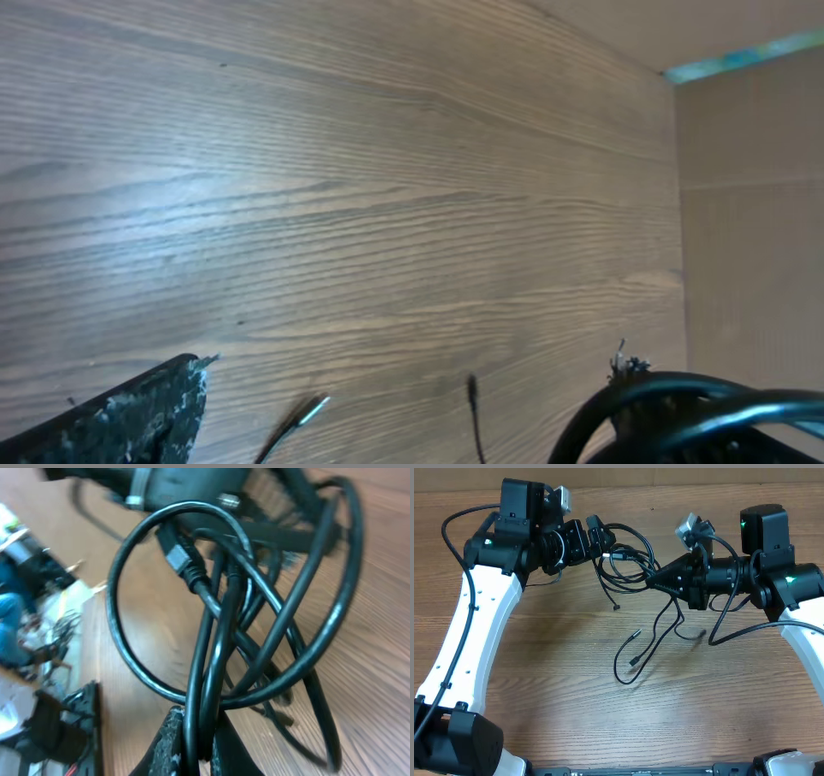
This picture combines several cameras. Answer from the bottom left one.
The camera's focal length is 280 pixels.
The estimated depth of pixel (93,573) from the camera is 89 centimetres.
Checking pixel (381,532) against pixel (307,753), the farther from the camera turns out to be pixel (381,532).
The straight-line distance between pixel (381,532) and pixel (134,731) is 57 centimetres.
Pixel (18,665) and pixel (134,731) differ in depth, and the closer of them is pixel (134,731).
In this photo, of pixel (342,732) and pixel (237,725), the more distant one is pixel (237,725).
